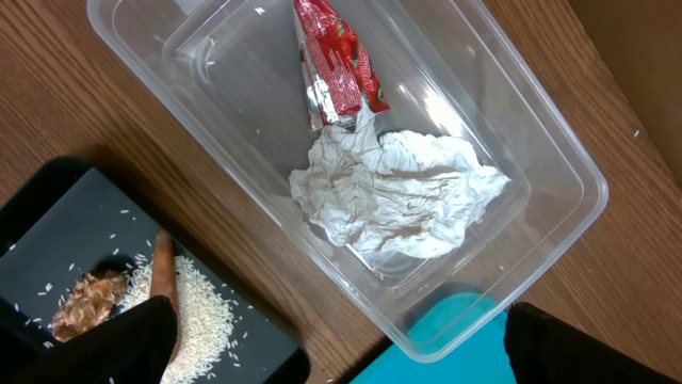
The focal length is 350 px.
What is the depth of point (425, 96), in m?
0.319
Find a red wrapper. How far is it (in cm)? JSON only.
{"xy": [342, 81], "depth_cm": 27.2}
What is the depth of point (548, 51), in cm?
33.2
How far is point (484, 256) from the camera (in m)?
0.343
